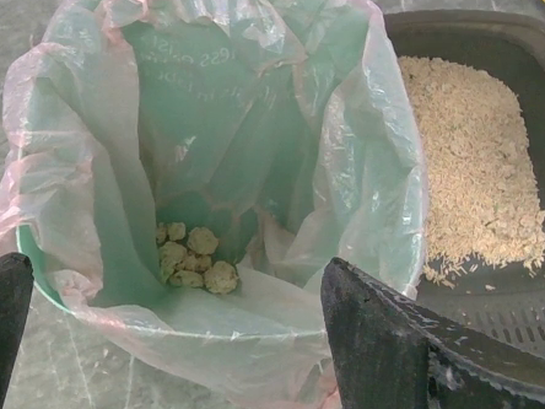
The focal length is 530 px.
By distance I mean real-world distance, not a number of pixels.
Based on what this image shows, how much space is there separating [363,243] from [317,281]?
0.045 m

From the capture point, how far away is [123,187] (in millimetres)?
357

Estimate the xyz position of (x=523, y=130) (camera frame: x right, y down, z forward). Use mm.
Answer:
(269, -80, 617)

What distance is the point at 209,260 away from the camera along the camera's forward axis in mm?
506

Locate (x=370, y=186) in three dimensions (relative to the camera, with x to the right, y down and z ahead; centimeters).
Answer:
(5.6, -1.1, 32.6)

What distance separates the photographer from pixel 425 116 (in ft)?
1.964

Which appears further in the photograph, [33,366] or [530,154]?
[530,154]

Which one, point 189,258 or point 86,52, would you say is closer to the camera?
point 86,52

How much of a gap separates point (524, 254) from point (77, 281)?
47.0 centimetres

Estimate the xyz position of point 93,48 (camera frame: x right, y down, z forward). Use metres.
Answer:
(-0.103, -0.090, 0.294)

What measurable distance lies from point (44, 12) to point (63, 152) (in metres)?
0.409

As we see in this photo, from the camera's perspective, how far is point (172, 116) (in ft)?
1.332

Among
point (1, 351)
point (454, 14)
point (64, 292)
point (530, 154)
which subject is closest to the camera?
point (1, 351)

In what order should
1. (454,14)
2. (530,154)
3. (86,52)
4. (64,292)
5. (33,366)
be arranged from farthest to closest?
(530,154)
(454,14)
(33,366)
(86,52)
(64,292)

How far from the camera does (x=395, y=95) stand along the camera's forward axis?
307 millimetres

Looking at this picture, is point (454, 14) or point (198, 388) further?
point (454, 14)

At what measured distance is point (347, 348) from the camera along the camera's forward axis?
0.417ft

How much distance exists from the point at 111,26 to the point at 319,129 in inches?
6.12

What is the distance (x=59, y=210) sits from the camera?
267 millimetres

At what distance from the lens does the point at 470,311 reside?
48.0 centimetres

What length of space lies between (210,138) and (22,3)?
1.167ft

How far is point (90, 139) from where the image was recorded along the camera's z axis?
0.961 feet

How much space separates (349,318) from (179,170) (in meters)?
0.349
